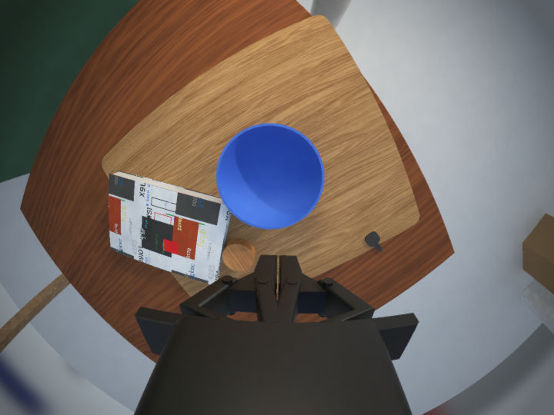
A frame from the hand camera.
How much is the distance from the bowl at pixel [270, 176] to the book at pixel [168, 226]? Approximately 6.9 in
Using depth, how far is the key at pixel [373, 240] from the point at [432, 36]? Approximately 51.7 in
In the actual world, the cylinder at pixel [238, 254] is how far from the point at [460, 323]? Approximately 90.1 in
Between the point at [508, 196] and the point at [246, 183], what's the distance? Approximately 74.3 in
is the bowl at pixel [270, 176] closer than 30 in to the camera Yes
